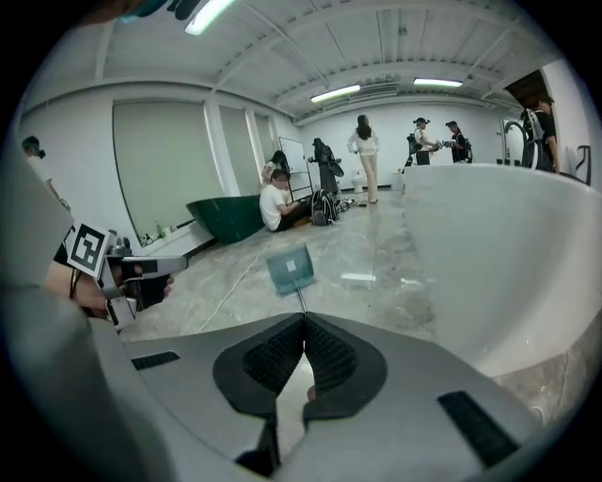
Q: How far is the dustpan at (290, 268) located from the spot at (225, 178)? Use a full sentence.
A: The spot at (225, 178) lies at a distance from the dustpan at (290, 268) of about 2.30 meters.
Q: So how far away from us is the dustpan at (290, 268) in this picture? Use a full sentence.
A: From the lens, the dustpan at (290, 268) is about 0.82 meters away.
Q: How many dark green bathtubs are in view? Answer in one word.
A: One
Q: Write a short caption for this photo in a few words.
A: Gripper's view of a busy bathtub showroom
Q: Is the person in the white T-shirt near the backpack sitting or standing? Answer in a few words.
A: Sitting on the floor
